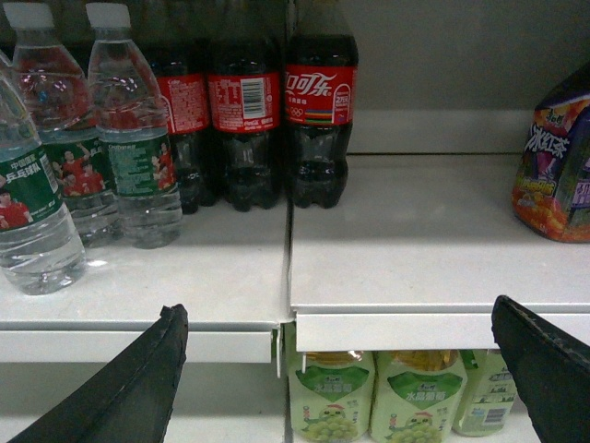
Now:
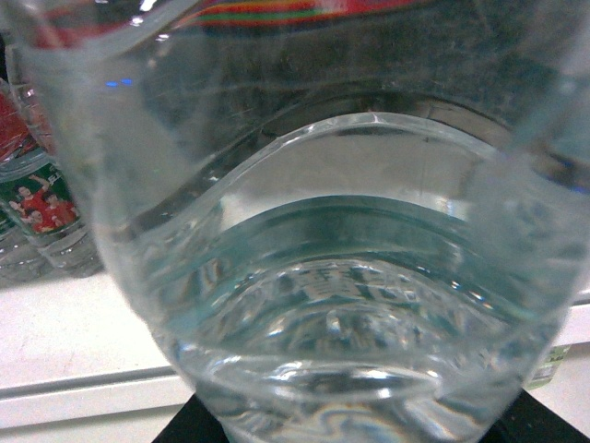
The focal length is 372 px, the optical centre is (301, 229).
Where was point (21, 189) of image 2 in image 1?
[67, 153]
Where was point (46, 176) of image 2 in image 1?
[90, 148]
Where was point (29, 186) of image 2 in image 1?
[74, 152]
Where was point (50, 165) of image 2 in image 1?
[95, 140]
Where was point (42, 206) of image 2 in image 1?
[79, 171]
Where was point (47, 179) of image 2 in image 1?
[89, 150]
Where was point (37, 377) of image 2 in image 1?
[41, 314]
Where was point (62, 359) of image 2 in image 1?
[66, 303]
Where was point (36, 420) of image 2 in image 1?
[29, 354]
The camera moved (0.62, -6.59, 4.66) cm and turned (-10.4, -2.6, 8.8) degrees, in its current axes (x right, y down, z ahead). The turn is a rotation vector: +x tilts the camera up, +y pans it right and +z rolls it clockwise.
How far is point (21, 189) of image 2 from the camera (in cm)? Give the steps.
In image 1: (67, 153)
Lens distortion: small
Corrected for the turn = (67, 153) rotated by (10.4, 2.6, -8.8) degrees = (66, 120)
Shift in y = 120 − 189 = -69 px
Pixels from centre = 120 − 229 = -109 px
Depth = (focal length × move down − pixels from centre × move ahead) / shift = (372 × (-6.59) − (-109) × 4.66) / (-69) = (-2451.48 − (-507.94)) / (-69) = -1943.54 / (-69) = 28.2 cm
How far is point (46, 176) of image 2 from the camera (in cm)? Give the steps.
In image 1: (90, 148)
Lens distortion: small
Corrected for the turn = (90, 148) rotated by (10.4, 2.6, -8.8) degrees = (87, 111)
Shift in y = 111 − 176 = -65 px
Pixels from centre = 111 − 229 = -118 px
Depth = (focal length × move down − pixels from centre × move ahead) / shift = (372 × (-6.59) − (-118) × 4.66) / (-65) = (-2451.48 − (-549.88)) / (-65) = -1901.6 / (-65) = 29.3 cm
